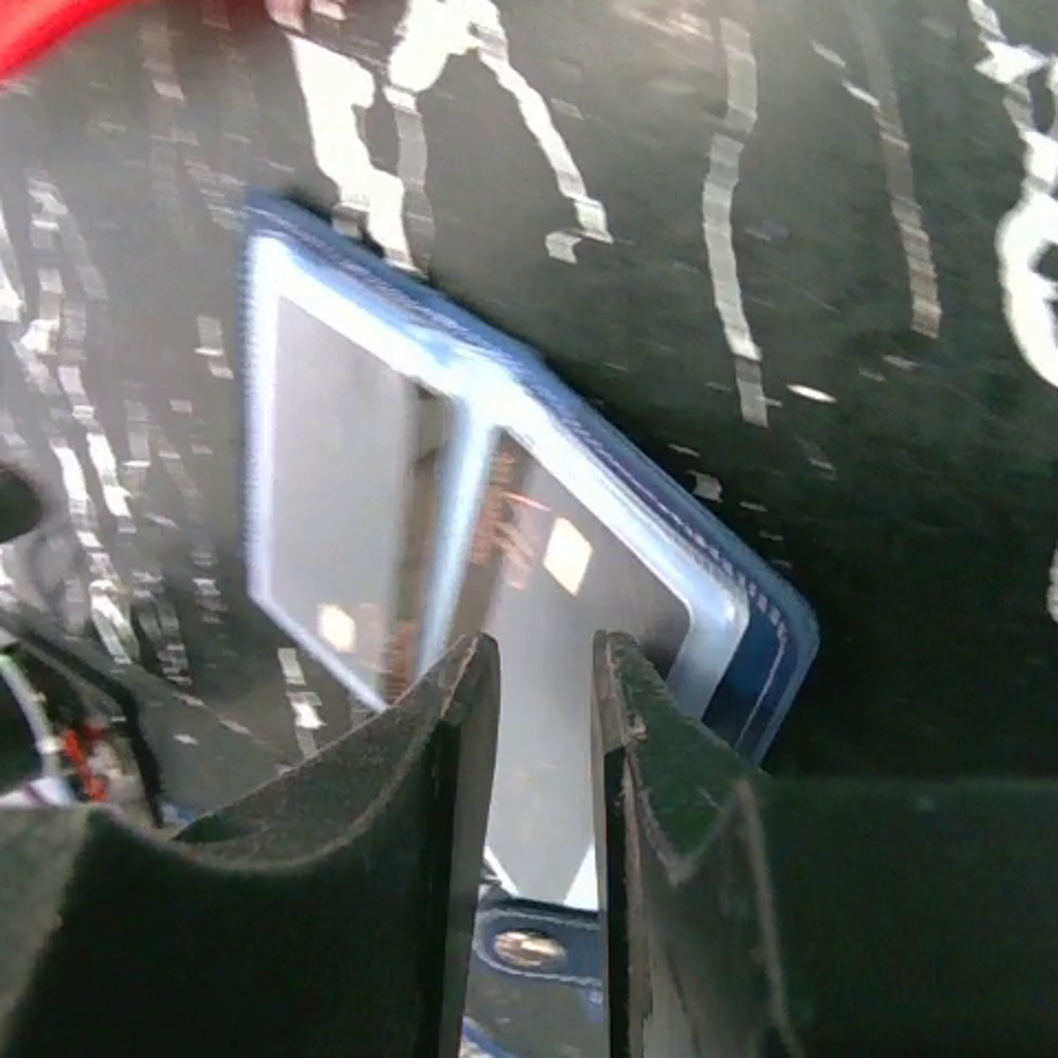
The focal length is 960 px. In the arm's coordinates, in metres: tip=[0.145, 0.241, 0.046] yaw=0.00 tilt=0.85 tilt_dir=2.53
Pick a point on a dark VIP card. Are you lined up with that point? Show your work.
Dark VIP card: at (556, 583)
Where the gripper would land if it went straight down: (603, 615)
Error right in the picture ≈ -0.012 m
Error up in the picture ≈ 0.002 m
Picture right, in the arm's axes = (cos(yaw), sin(yaw)) = (cos(0.00), sin(0.00)) = (1.000, 0.000)
Picture up, in the arm's axes = (-sin(yaw), cos(yaw)) = (0.000, 1.000)
Move = error right * picture right + error up * picture up = -0.012 * (1.000, 0.000) + 0.002 * (0.000, 1.000) = (-0.012, 0.002) m
Target = tip + move = (0.145, 0.241) + (-0.012, 0.002) = (0.133, 0.243) m
Distance to move = sqrt((-0.012)^2 + 0.002^2) = 0.012 m
Lined up (within 0.02 m)? 0.012 < 0.02, so yes
